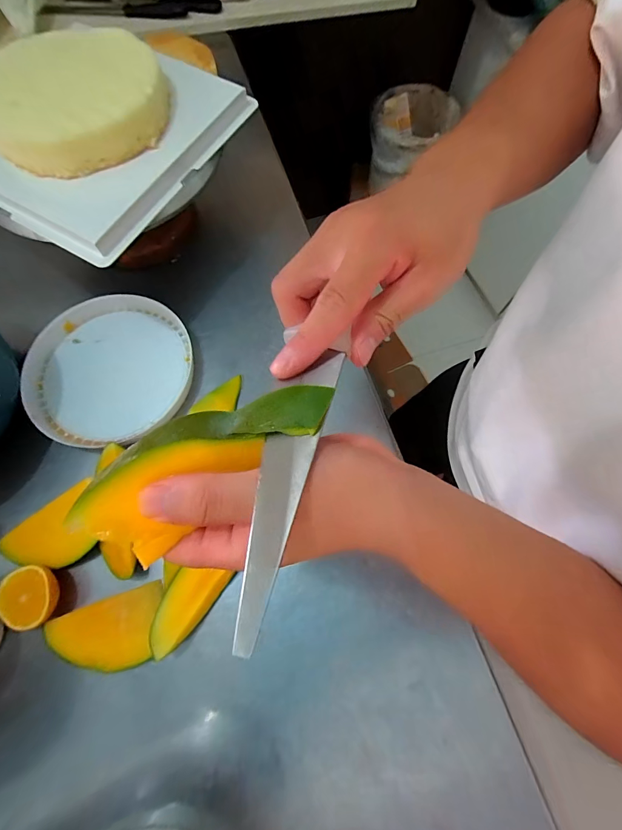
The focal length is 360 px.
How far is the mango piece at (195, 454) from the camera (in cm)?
15.4
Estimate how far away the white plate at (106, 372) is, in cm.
46.2
